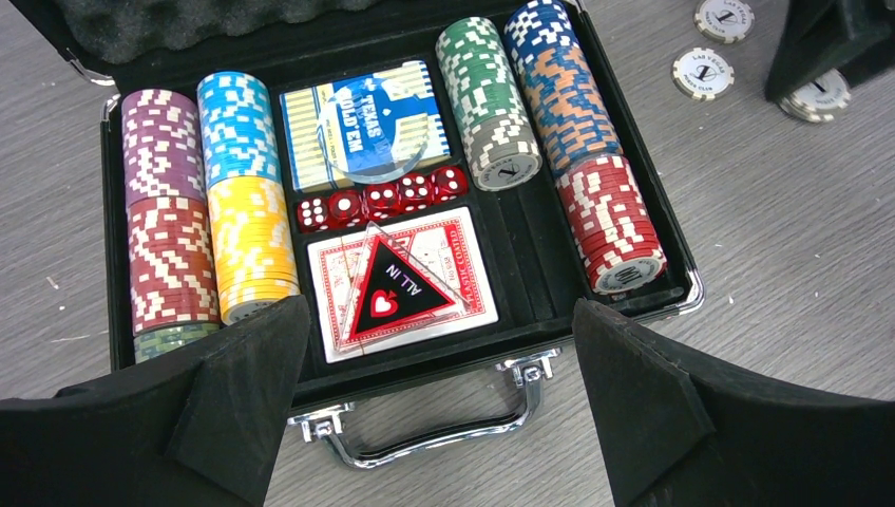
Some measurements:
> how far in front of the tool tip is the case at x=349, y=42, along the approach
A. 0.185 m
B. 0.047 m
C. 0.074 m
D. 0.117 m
A
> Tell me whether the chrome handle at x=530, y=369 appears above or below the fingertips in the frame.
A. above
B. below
B
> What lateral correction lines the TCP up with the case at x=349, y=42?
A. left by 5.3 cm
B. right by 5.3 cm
A
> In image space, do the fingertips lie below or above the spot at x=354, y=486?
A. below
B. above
B
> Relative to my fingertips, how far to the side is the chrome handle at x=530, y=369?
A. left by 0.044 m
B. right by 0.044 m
B
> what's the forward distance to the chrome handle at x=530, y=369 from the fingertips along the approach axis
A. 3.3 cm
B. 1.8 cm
B
